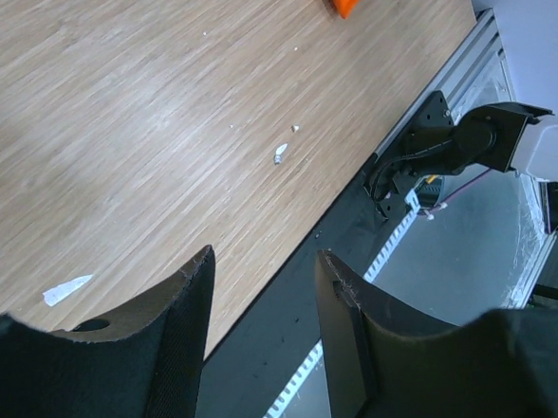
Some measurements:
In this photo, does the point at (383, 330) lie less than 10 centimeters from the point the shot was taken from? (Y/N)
Y.
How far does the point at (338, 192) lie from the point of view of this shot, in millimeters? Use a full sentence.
The point at (338, 192) is at a depth of 441 millimeters.
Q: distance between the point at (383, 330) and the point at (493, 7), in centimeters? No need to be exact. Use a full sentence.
The direct distance between the point at (383, 330) and the point at (493, 7) works out to 73 centimeters.
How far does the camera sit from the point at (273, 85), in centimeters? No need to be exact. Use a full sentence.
In camera coordinates, the point at (273, 85) has a depth of 37 centimeters.
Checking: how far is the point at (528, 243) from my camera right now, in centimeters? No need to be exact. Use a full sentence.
From the viewpoint of this photo, the point at (528, 243) is 80 centimeters away.
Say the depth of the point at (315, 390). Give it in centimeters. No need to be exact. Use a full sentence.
Seen from the camera, the point at (315, 390) lies at a depth of 45 centimeters.
